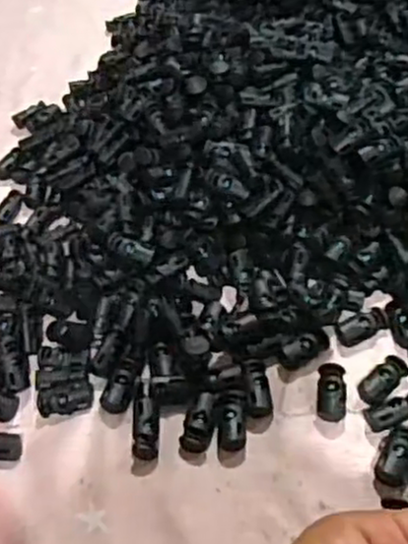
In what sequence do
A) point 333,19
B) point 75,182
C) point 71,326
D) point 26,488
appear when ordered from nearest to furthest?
point 26,488
point 71,326
point 75,182
point 333,19

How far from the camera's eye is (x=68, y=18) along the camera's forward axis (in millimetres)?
614

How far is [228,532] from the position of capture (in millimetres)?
321

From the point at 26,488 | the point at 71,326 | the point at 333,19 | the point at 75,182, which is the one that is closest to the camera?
the point at 26,488

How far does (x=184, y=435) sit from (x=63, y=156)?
20.5 cm

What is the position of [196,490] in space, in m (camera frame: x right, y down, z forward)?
(-0.003, 0.099, 0.334)

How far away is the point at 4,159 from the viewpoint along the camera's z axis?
48.1cm

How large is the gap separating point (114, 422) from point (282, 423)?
8.2 centimetres

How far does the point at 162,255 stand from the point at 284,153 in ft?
0.299

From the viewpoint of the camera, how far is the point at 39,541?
0.309 m

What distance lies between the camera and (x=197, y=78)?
1.500 feet

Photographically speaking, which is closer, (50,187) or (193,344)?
(193,344)

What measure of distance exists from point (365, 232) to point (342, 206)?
20 millimetres

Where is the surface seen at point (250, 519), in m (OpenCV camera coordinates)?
(0.021, 0.109, 0.324)

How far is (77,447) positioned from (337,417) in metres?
0.125

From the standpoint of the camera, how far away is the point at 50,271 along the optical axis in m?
0.409

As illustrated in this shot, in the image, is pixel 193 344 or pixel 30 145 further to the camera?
pixel 30 145

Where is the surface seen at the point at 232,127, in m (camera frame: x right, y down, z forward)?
(0.017, -0.088, 0.427)

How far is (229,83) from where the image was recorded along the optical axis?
44.6 centimetres

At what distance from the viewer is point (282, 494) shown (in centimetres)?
32.9

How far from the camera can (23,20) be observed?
2.024 ft

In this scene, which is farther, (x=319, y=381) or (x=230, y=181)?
(x=230, y=181)
